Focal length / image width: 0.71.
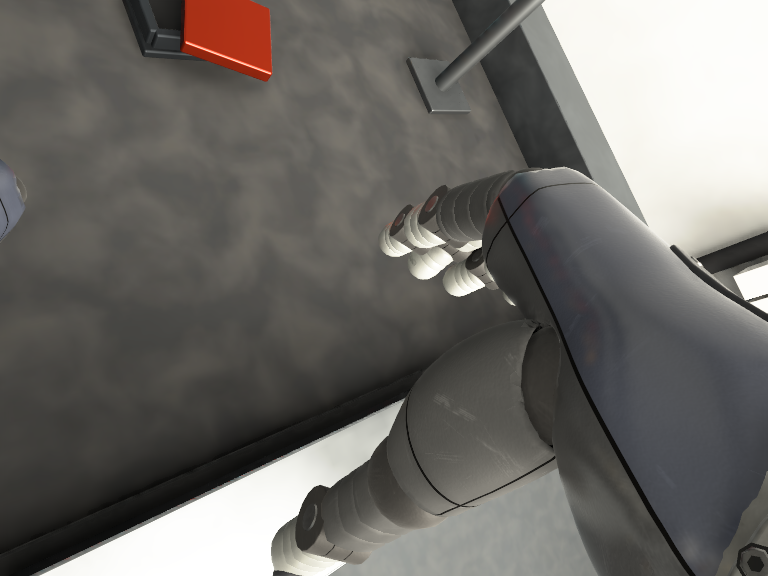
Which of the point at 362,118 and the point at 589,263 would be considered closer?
the point at 589,263

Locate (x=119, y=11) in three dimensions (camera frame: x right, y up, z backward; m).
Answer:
(-0.207, 0.216, -0.429)

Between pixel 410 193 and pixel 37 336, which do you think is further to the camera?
pixel 410 193

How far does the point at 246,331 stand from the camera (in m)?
0.40

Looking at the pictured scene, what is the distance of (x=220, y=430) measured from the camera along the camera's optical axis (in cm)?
36.4

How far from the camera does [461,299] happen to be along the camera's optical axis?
544mm

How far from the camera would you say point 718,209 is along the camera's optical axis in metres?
1.83

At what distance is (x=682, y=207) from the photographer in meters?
1.91

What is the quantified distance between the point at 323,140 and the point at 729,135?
175.1 cm

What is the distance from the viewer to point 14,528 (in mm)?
286

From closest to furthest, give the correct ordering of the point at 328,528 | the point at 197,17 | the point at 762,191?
the point at 328,528
the point at 197,17
the point at 762,191

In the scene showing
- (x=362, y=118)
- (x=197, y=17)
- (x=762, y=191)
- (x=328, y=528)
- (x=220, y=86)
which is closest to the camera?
(x=328, y=528)

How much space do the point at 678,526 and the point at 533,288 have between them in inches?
1.99

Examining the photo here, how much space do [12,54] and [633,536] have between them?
45.2cm

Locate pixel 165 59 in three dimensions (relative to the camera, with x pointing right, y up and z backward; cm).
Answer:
(-17.5, 18.3, -43.9)

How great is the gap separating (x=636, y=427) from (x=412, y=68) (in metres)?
0.61

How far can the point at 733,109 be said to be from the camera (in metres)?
1.74

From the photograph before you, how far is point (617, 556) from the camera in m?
0.07

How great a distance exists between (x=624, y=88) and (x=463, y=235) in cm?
210.9

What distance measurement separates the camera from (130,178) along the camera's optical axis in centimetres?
38.8

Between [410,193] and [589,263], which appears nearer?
[589,263]

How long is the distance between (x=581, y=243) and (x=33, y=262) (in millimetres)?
340

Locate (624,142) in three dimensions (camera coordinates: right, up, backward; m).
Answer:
(0.880, 0.533, -2.011)
